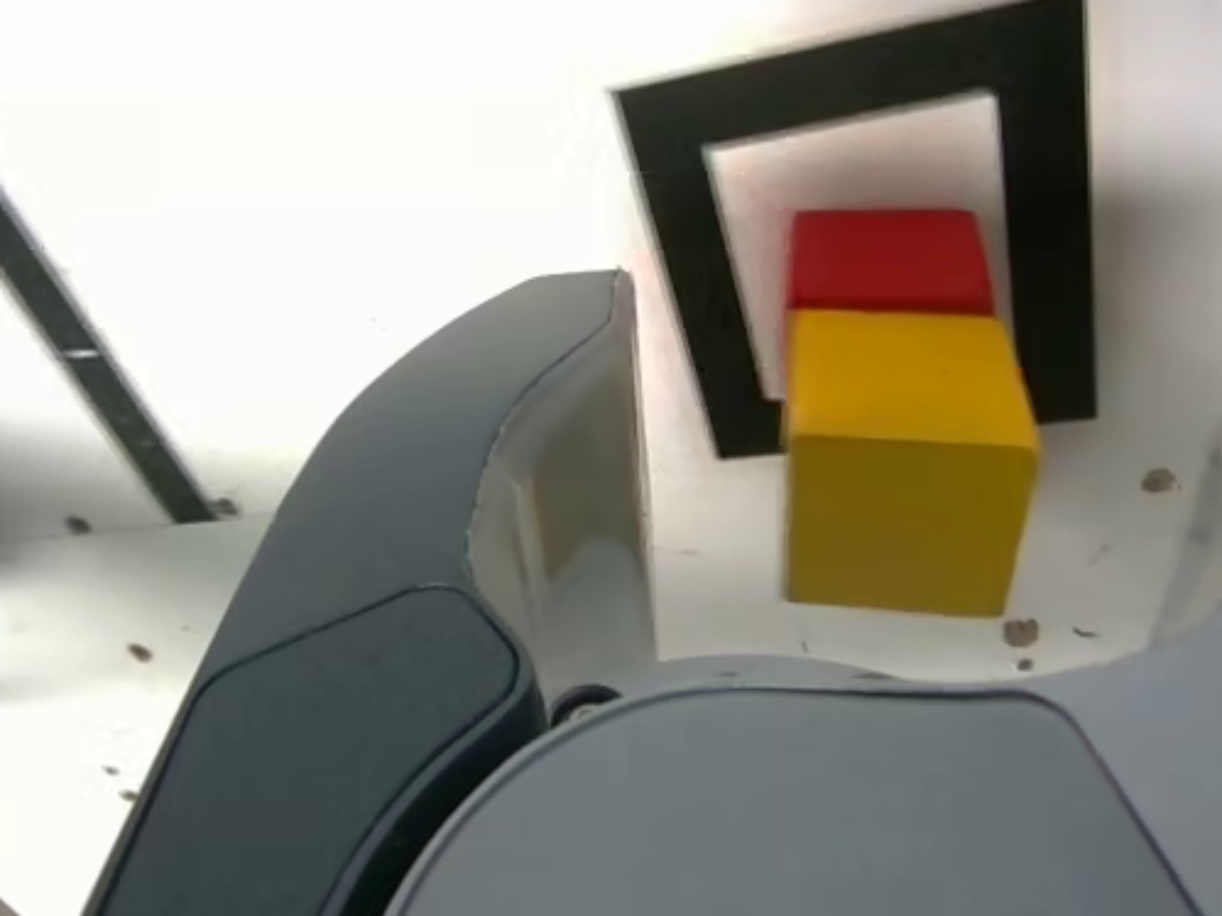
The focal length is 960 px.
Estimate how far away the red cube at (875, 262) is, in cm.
19.1
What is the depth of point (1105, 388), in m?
0.233
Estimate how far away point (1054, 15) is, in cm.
18.8
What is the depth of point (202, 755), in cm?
6.5
